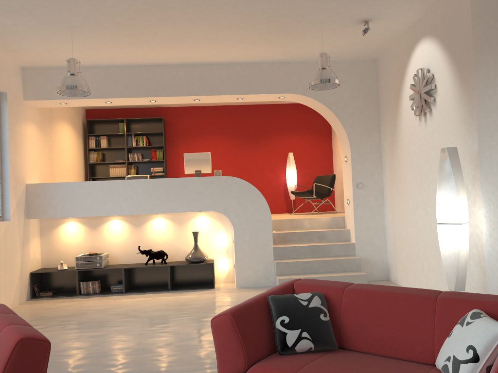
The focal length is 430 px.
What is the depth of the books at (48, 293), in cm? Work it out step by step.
Opposite edges: (39, 293), (55, 293)
True size ≈ 24.3 cm
Apparent size = 55 - 39 = 16 px
Depth = focal length * true size / apparent size = 430 * 24.3 / 16 = 653.1 cm
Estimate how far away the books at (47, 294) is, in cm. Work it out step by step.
Opposite edges: (39, 293), (55, 292)
True size ≈ 24.3 cm
Apparent size = sqrt((55 - 39)^2 + (293 - 292)^2) = 16 px
Depth = focal length * true size / apparent size = 430 * 24.3 / 16 = 653.1 cm
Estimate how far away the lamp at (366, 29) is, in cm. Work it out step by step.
Opposite edges: (368, 20), (364, 35)
True size ≈ 19.5 cm
Apparent size = sqrt((368 - 364)^2 + (35 - 20)^2) = 16 px
Depth = focal length * true size / apparent size = 430 * 19.5 / 16 = 524.1 cm
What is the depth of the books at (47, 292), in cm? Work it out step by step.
Opposite edges: (39, 293), (55, 292)
True size ≈ 24.2 cm
Apparent size = sqrt((55 - 39)^2 + (293 - 292)^2) = 16 px
Depth = focal length * true size / apparent size = 430 * 24.2 / 16 = 650.4 cm
